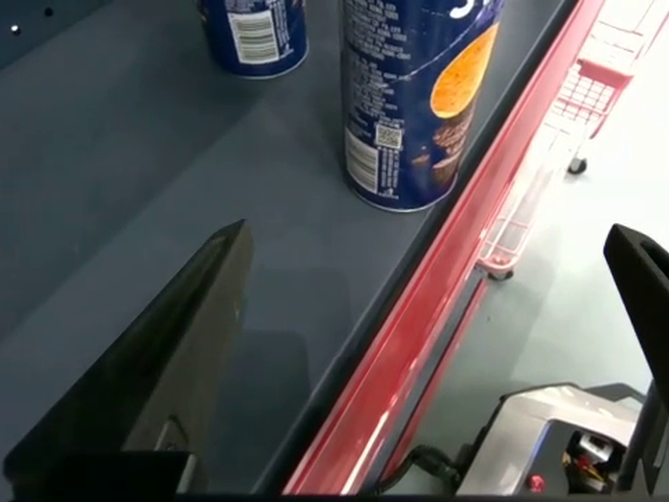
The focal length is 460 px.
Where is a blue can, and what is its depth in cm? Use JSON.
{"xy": [418, 42], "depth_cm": 17.2}
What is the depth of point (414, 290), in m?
0.233
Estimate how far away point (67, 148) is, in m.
0.266
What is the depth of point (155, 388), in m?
0.075
